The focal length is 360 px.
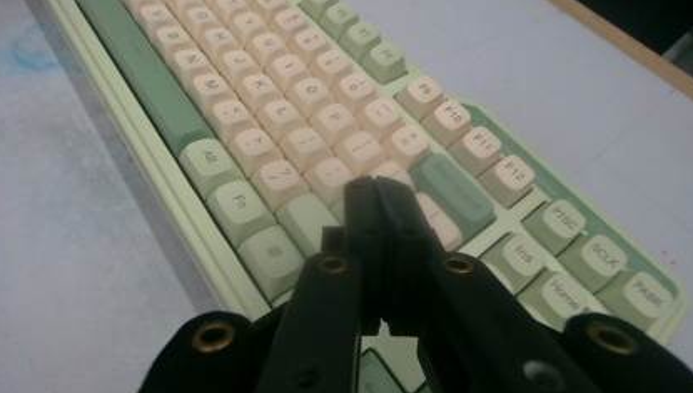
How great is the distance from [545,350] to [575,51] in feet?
1.11

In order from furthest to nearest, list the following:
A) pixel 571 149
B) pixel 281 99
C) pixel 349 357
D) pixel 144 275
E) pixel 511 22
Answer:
pixel 511 22, pixel 571 149, pixel 281 99, pixel 144 275, pixel 349 357

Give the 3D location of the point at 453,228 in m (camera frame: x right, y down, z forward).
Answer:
(0.041, 0.012, 0.139)

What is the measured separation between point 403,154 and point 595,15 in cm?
36.8

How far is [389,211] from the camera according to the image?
0.09 metres

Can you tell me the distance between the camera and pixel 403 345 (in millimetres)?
104

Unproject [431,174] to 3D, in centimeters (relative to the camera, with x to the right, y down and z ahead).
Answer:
(3.5, -0.9, 15.0)

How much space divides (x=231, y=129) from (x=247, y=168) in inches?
0.76

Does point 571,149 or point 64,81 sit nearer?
point 64,81

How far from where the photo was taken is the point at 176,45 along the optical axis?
16.9 cm

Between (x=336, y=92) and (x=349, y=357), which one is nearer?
(x=349, y=357)

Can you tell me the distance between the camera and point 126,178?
6.24 inches

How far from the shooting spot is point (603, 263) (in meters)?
0.14

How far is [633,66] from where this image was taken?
314mm

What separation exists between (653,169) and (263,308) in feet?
0.88

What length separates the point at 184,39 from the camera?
0.561 ft

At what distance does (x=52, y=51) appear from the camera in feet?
0.62

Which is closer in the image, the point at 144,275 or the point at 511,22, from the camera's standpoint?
the point at 144,275

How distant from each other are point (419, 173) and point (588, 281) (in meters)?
0.08

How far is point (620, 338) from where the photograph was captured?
0.06 meters

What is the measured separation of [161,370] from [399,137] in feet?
0.42

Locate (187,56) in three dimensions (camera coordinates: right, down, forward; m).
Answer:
(-0.073, -0.064, 0.166)

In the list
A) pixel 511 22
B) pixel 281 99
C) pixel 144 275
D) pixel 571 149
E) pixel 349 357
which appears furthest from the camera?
pixel 511 22
